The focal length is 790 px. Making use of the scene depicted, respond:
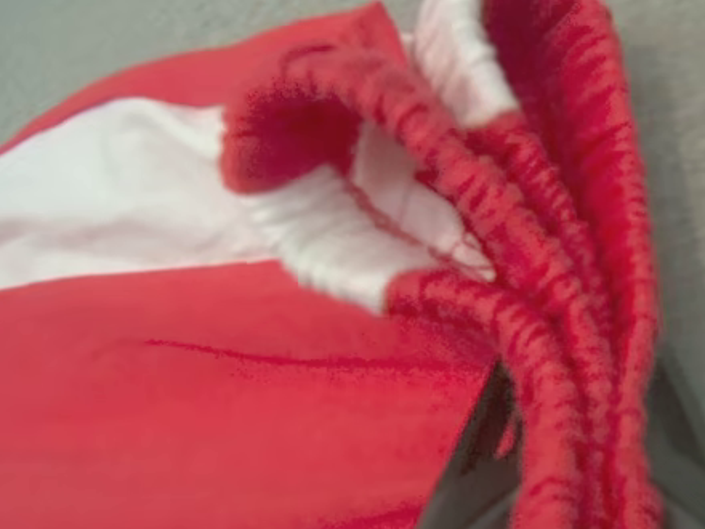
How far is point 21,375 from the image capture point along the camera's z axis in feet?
0.514

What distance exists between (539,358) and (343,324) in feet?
0.121

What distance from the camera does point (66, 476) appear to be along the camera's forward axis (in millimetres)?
139

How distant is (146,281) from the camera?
0.145m

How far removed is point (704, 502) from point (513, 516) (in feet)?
0.059

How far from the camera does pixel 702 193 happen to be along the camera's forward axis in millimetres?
86

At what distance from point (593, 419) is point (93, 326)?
9.7cm

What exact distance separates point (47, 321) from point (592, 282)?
10.6 centimetres

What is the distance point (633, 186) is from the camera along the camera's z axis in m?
0.087

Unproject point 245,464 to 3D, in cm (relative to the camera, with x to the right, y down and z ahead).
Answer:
(-1.4, 2.7, 11.4)

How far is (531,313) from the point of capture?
0.274ft

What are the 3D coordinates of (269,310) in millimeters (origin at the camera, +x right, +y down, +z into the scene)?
(-11, 7, 122)

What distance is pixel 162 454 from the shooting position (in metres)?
0.127

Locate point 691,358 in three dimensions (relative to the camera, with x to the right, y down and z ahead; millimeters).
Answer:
(37, 10, 80)

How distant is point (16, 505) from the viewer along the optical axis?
14.3 centimetres

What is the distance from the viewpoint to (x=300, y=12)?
0.176m
